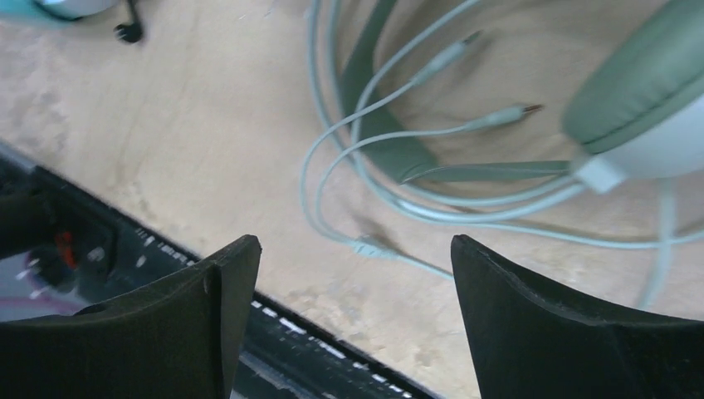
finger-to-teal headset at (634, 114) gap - 116 mm
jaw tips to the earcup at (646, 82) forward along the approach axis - 32 mm
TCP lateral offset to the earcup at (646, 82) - right 105 mm
